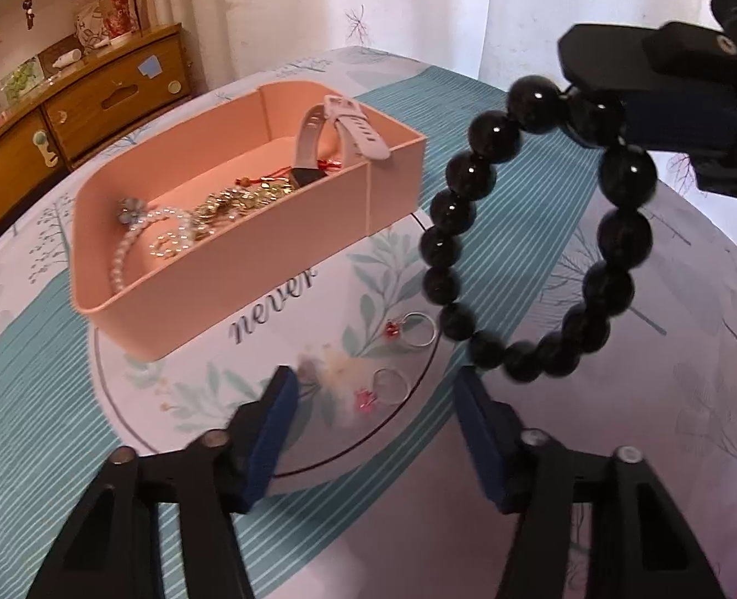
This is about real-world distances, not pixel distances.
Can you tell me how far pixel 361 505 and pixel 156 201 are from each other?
217 mm

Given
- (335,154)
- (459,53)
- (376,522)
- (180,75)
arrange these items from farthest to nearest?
(180,75), (459,53), (335,154), (376,522)

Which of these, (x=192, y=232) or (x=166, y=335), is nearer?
(x=166, y=335)

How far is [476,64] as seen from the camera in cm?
31.7

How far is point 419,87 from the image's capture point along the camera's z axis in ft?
1.002

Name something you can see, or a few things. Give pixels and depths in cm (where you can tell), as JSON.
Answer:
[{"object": "tablecloth", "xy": [661, 374], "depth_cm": 12.6}, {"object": "black bead bracelet", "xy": [528, 242]}, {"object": "pearl strand", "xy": [118, 261]}, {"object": "pale watch", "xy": [331, 132]}, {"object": "pink box", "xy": [254, 264], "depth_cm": 13.5}]

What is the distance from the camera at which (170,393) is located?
0.126 metres

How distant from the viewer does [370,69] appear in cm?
33.9

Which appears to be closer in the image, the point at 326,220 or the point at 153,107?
the point at 326,220

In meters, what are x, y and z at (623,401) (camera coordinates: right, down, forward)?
(0.119, 0.050, 0.121)

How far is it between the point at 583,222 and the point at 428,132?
5.47 inches

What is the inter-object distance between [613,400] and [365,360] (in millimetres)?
118

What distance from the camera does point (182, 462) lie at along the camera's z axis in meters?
0.065

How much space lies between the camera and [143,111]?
1.789 feet

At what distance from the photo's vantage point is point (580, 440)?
0.373 ft

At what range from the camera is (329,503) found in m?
0.105

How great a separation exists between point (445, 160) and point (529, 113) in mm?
168

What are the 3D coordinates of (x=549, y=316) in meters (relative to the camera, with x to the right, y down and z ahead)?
(0.088, 0.009, 0.149)
